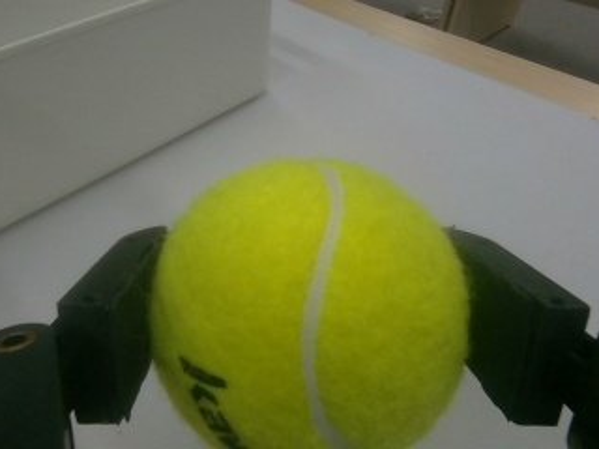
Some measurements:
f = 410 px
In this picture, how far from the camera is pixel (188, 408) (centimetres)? 7
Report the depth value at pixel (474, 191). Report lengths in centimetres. 26
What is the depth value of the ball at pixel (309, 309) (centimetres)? 7
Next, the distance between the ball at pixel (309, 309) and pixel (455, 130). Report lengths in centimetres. 27
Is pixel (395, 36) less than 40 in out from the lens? Yes
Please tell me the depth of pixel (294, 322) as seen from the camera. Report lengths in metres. 0.07
